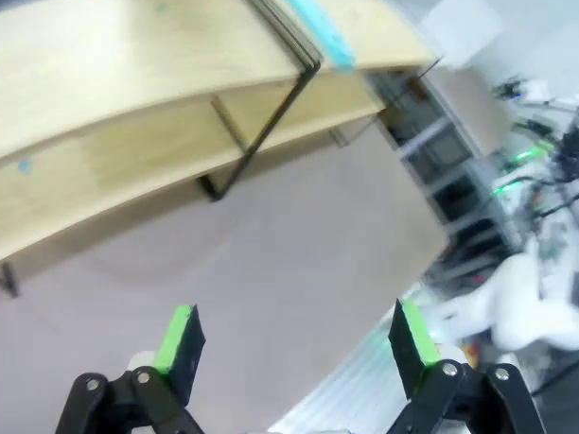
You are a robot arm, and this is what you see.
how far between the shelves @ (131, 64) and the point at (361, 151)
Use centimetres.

Around 73.9 cm.

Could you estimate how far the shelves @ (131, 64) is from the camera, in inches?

Around 10.6 in.

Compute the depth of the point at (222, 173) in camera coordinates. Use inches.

Around 26.8 in.

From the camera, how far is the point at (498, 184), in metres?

Around 1.640 m.

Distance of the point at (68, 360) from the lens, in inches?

Around 16.1 in.

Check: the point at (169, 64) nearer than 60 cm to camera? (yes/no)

Yes.

